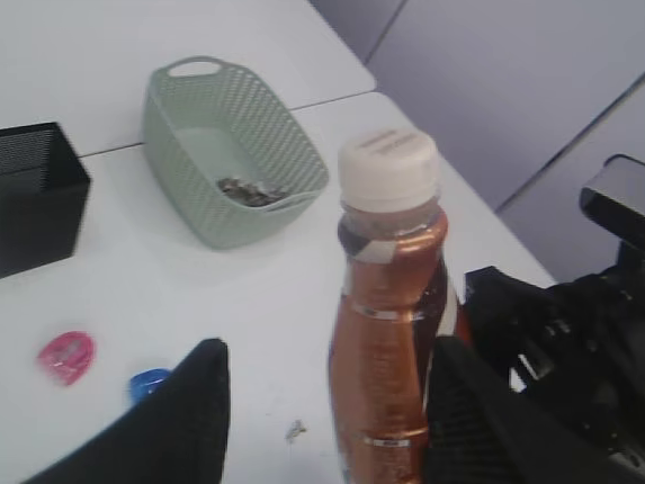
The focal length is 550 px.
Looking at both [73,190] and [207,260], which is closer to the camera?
[73,190]

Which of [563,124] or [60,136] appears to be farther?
[563,124]

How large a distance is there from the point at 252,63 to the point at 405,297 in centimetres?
75.5

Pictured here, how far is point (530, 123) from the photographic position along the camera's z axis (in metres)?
0.937

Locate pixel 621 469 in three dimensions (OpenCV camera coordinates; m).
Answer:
(0.039, 0.029, 0.073)

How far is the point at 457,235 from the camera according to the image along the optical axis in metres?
0.814

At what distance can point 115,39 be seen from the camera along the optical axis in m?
0.727

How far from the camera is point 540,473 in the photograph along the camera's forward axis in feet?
0.234

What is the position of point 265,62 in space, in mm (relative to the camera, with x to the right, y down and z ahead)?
(-88, -276, 848)

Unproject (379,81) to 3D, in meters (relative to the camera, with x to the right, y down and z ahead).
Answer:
(0.118, -0.329, 1.132)

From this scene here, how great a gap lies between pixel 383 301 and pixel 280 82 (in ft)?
2.434

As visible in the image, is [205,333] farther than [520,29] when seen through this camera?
No

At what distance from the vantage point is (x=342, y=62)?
3.119 ft

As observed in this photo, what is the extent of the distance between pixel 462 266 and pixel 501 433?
0.716 metres

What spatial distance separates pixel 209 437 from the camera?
4.03 inches

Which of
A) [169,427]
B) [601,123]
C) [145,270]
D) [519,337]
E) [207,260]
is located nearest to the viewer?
[169,427]

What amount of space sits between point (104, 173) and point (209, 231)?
0.443 feet

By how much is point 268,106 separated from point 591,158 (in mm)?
539

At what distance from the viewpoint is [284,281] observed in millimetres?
619

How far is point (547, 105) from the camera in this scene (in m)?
0.910

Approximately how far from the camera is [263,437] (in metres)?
0.506

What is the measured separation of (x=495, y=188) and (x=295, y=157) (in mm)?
501

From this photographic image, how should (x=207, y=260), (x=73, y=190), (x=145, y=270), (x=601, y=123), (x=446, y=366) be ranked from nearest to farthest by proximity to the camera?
(x=446, y=366), (x=73, y=190), (x=145, y=270), (x=207, y=260), (x=601, y=123)
